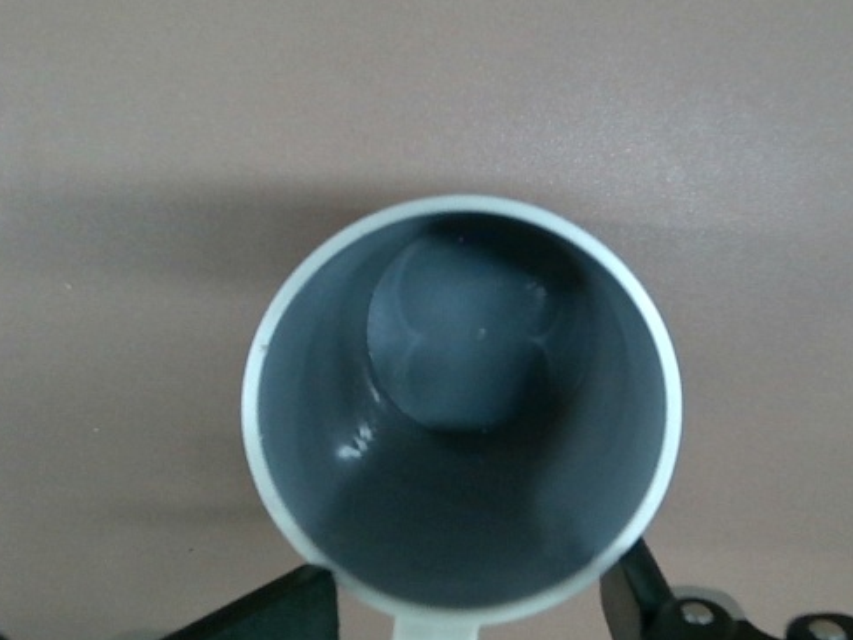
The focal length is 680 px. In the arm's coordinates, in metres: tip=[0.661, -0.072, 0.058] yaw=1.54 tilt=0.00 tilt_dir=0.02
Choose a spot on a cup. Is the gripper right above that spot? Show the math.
Cup: pixel (464, 434)
Where the gripper would land: (466, 542)
Error right in the picture ≈ -0.002 m
Error up in the picture ≈ 0.012 m
Picture right, in the arm's axes = (cos(yaw), sin(yaw)) = (cos(1.54), sin(1.54)) = (0.031, 1.000)
Picture up, in the arm's axes = (-sin(yaw), cos(yaw)) = (-1.000, 0.031)
Move = error right * picture right + error up * picture up = -0.002 * (0.031, 1.000) + 0.012 * (-1.000, 0.031) = (-0.012, -0.002) m
Goal = tip + move = (0.661, -0.072) + (-0.012, -0.002) = (0.649, -0.074) m
Length of the move = sqrt((-0.012)^2 + (-0.002)^2) = 0.012 m
Lined up (within 0.02 m)? 0.012 < 0.02, so yes
